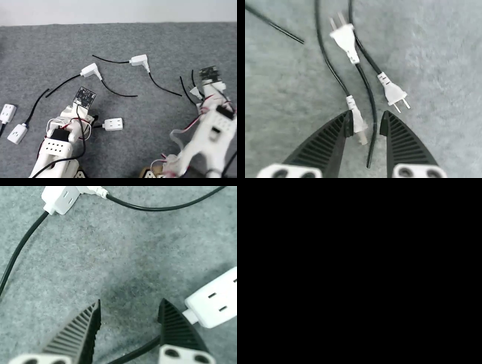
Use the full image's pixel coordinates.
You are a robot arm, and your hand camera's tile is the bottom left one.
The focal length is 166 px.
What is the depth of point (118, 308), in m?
0.16
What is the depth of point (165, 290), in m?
0.15
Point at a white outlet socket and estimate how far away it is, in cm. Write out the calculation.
Location: (215, 303)
Edge pixels: (206, 284), (228, 319)
Apparent span = sqrt((228 - 206)^2 + (319 - 284)^2) = 41 px
Physical span: about 3.1 cm
Depth = focal length * physical span / apparent span = 166 * 3.1 / 41 = 12.6 cm
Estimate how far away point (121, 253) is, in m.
0.17
